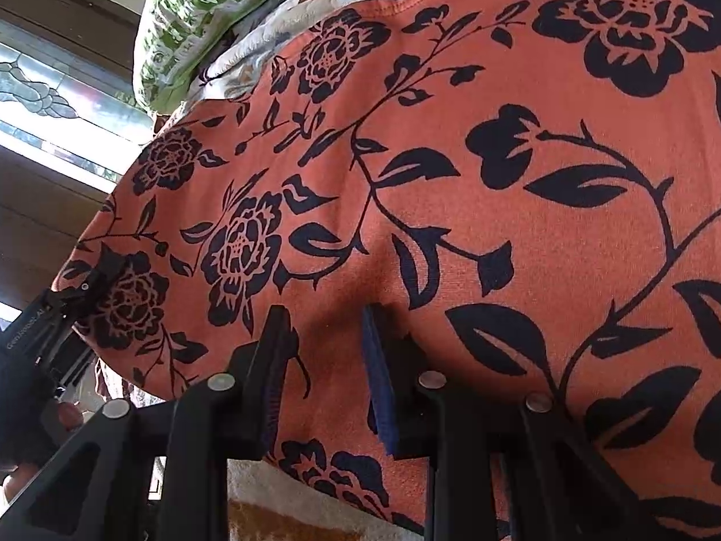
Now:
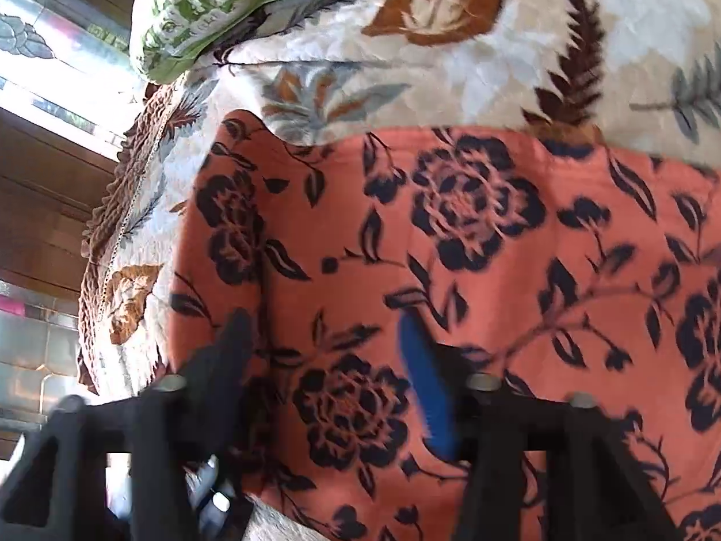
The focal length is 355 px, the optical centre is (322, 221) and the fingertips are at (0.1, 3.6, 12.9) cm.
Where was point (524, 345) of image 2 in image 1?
[371, 113]
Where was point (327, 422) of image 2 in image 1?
[226, 273]
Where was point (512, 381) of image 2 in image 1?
[361, 144]
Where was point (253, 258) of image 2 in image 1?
[187, 167]
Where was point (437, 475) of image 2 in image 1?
[309, 276]
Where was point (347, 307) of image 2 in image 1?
[248, 168]
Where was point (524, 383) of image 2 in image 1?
[372, 141]
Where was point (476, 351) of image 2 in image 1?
[326, 134]
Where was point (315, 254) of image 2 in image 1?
[233, 147]
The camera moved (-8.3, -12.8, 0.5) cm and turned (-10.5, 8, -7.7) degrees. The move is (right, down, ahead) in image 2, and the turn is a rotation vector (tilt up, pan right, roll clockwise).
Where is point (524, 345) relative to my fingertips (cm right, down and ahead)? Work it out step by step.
In image 1: (371, 113)
Lens distortion: too large to triangulate
Estimated depth ≈ 13.3 cm
Right of the camera ≈ 9.0 cm
Down from the camera ≈ 5.6 cm
Offset = (right, down, depth) - fingertips = (9.0, 5.6, 13.3) - (0.1, 3.6, 12.9) = (8.9, 2.0, 0.4) cm
Between the fingers? no
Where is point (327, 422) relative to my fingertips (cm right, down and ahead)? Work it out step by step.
In image 1: (226, 273)
Lens distortion: too large to triangulate
Estimated depth ≈ 17.7 cm
Right of the camera ≈ 0.3 cm
Down from the camera ≈ 11.4 cm
Offset = (right, down, depth) - fingertips = (0.3, 11.4, 17.7) - (0.1, 3.6, 12.9) = (0.2, 7.8, 4.8) cm
Between the fingers? no
